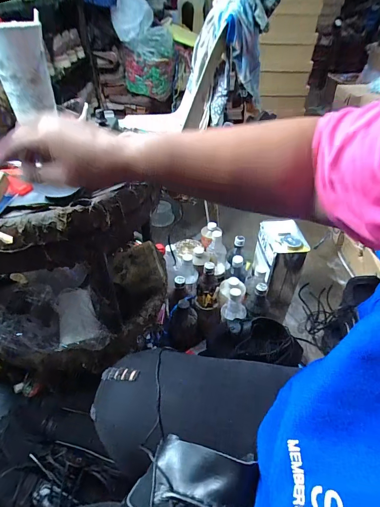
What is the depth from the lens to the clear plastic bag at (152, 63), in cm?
155.4
